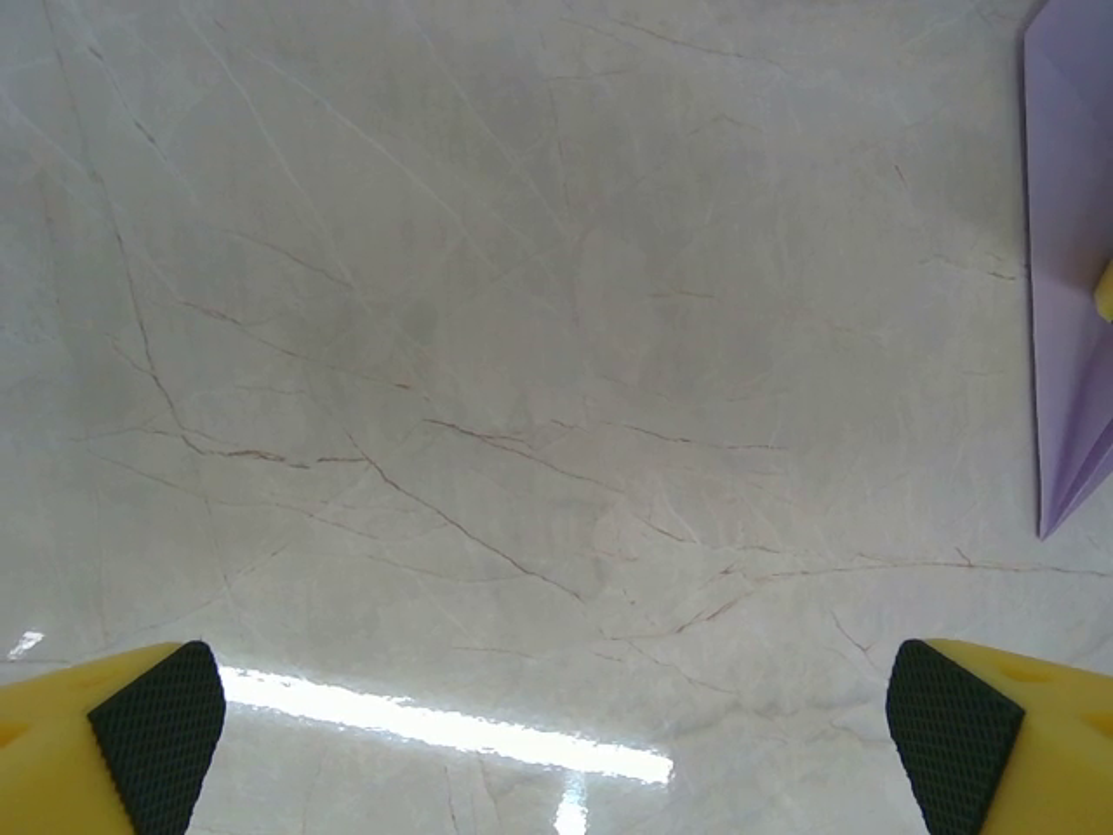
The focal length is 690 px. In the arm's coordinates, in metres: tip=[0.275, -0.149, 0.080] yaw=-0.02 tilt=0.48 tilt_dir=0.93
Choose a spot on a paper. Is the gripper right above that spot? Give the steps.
Paper: at (1068, 39)
Going straight down, the gripper lands at: (468, 558)
Gap right in the picture ~ 0.161 m
Gap up in the picture ~ 0.129 m
Picture right, in the arm's axes = (cos(yaw), sin(yaw)) = (cos(-0.02), sin(-0.02)) = (1.000, -0.020)
Picture up, in the arm's axes = (-sin(yaw), cos(yaw)) = (0.020, 1.000)
Move = gap right * picture right + gap up * picture up = 0.161 * (1.000, -0.020) + 0.129 * (0.020, 1.000) = (0.164, 0.126) m
Goal = tip + move = (0.275, -0.149) + (0.164, 0.126) = (0.439, -0.023) m
Length of the move = sqrt(0.164**2 + 0.126**2) = 0.207 m
Lined up (within 0.02 m)? 0.207 >= 0.02, so no
